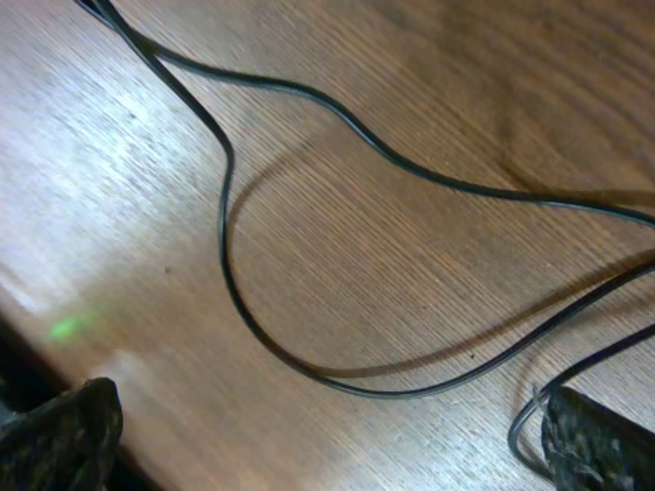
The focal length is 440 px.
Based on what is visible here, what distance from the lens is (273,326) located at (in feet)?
0.715

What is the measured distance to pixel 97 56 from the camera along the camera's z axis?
21.6 cm

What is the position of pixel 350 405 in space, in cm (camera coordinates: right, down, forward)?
(1.1, 7.7, 21.2)

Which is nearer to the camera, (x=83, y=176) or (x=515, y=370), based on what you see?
(x=515, y=370)

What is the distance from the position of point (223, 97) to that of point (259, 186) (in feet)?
0.136

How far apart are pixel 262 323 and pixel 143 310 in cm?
7.9

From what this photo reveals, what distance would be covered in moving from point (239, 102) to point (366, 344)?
0.120 metres

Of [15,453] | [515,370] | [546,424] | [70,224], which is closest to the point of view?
[15,453]

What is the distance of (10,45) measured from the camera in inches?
9.40

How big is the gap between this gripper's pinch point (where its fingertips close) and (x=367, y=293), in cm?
9.9

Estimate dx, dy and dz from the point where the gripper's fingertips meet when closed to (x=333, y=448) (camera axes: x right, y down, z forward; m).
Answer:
(0.002, 0.068, 0.129)

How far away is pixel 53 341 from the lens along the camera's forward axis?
0.298 metres

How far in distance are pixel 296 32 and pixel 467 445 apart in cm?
18.7

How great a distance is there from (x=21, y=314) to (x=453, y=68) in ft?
1.034

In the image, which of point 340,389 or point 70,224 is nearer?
point 340,389

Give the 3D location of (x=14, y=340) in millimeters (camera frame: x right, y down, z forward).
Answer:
(-223, 68, 317)

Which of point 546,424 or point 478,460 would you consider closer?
point 546,424

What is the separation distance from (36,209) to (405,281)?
0.227 meters

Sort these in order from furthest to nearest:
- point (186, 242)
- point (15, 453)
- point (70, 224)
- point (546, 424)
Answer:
point (70, 224) → point (186, 242) → point (546, 424) → point (15, 453)

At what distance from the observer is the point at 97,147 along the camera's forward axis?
233 millimetres

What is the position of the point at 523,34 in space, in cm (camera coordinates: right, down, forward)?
(6.4, -6.8, 14.1)

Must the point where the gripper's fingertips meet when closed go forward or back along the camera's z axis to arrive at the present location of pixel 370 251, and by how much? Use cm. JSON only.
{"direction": "forward", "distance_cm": 9.1}

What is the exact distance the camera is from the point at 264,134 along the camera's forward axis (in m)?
0.191

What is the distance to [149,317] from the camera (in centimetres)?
25.2

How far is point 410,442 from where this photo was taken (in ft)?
0.668

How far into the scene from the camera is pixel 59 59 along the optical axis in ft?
0.745

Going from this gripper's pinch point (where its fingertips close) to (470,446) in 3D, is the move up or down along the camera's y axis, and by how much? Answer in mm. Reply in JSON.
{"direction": "down", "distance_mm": 53}
